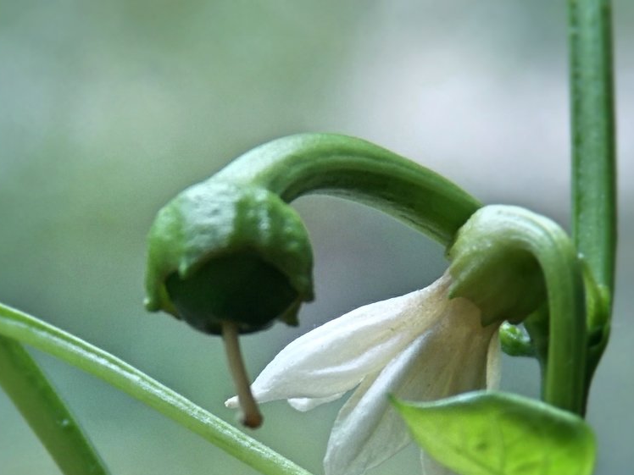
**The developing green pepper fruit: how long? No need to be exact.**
About 1 cm

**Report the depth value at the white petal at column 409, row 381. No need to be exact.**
About 8 cm

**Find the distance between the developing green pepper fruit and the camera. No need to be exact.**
About 7 cm

